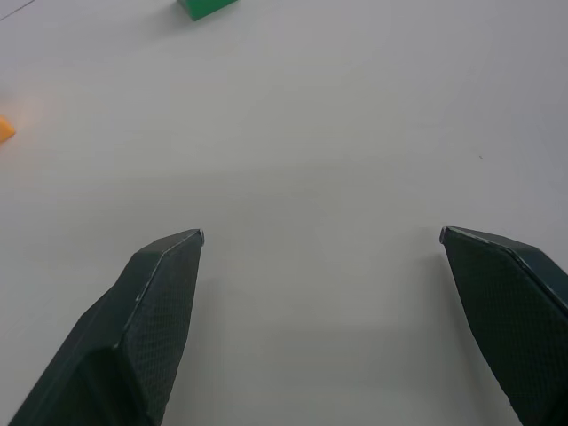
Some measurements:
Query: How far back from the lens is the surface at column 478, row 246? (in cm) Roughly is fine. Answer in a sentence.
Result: The surface at column 478, row 246 is at a depth of 8 centimeters.
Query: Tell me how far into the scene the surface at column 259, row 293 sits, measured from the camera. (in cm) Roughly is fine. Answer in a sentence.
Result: The estimated depth of the surface at column 259, row 293 from the camera is 10 centimeters.
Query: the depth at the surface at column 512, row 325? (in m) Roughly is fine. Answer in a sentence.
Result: From the lens, the surface at column 512, row 325 is about 0.07 meters away.
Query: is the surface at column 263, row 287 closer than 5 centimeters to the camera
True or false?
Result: False
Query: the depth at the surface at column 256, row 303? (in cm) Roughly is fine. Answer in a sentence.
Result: The camera sees the surface at column 256, row 303 at a depth of 10 centimeters.
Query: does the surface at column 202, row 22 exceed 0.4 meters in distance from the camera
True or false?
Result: False
